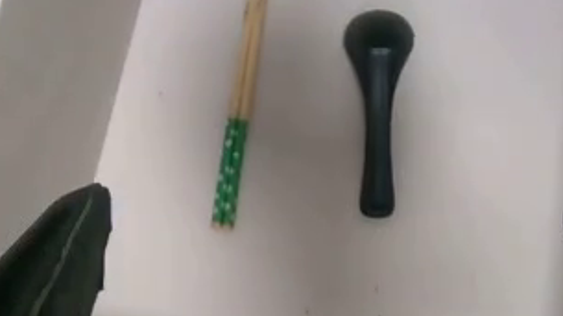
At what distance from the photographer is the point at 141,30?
418 mm

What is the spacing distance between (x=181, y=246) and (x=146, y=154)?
6.5cm

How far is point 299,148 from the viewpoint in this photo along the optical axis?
390 millimetres

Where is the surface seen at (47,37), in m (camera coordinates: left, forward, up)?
(0.122, 0.325, 0.062)

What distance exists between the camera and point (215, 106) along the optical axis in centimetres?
40.2

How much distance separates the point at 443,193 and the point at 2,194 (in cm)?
25.0

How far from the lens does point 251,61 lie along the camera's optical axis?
1.327 ft

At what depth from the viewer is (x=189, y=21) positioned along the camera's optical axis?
0.419m

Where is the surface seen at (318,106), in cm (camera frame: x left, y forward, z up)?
(-2.4, 39.6, 3.3)

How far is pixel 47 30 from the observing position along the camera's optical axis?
324 millimetres

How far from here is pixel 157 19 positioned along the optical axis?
42.0 centimetres

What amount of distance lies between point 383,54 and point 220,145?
11.7 cm

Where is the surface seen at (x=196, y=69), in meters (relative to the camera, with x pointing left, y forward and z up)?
(0.056, 0.409, 0.058)

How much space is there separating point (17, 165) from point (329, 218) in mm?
180

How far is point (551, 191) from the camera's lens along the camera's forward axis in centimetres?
36.5

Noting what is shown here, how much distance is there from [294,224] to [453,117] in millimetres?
122

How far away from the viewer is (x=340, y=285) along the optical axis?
1.190 feet

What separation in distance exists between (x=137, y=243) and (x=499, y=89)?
0.824 feet
